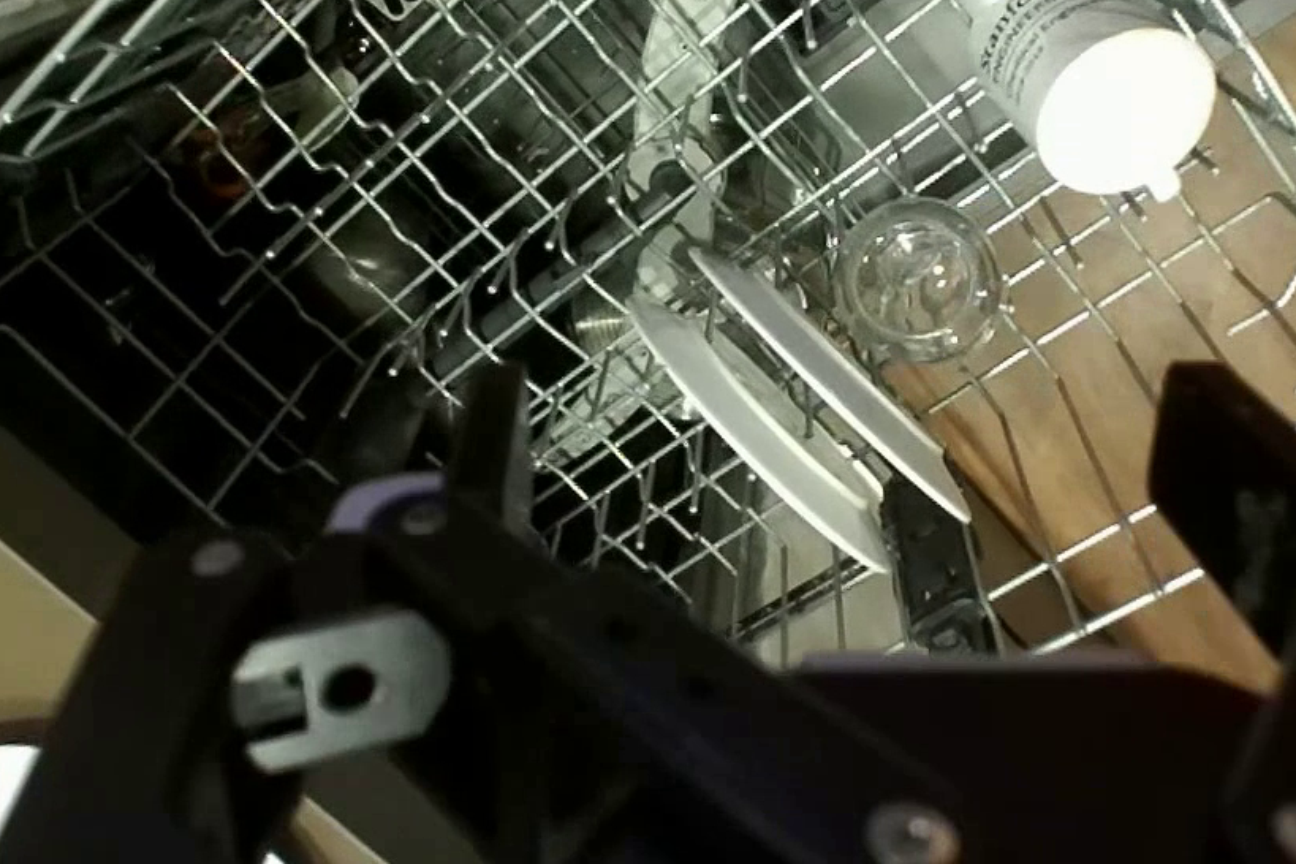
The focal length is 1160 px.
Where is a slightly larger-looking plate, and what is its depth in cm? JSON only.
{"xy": [733, 394], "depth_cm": 55.8}
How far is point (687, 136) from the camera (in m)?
0.677
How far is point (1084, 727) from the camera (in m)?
0.089
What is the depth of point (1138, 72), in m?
0.508
